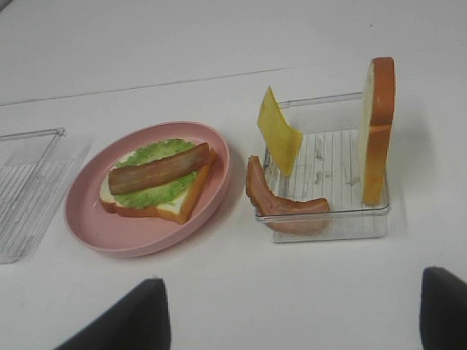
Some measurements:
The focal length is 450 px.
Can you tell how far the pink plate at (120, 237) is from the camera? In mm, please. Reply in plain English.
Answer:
It's 507mm away.
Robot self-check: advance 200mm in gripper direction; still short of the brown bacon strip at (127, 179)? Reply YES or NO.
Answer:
YES.
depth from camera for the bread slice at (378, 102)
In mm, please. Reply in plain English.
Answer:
Around 401mm.
